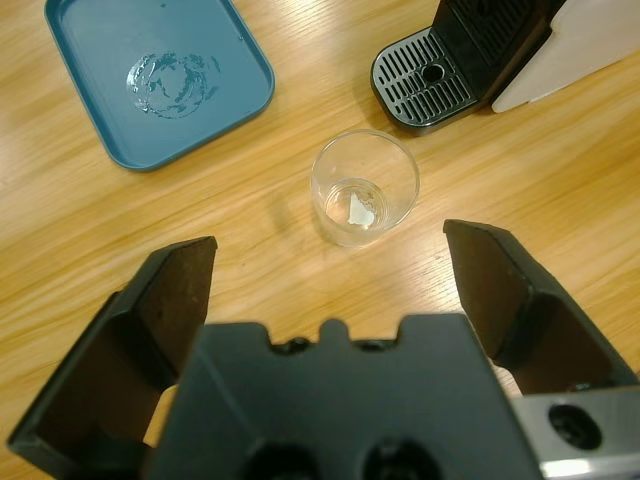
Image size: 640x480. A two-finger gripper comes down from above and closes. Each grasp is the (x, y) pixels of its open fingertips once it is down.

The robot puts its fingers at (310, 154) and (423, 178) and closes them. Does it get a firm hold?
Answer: Yes

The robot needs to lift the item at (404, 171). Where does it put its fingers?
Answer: [[308, 169], [417, 211]]

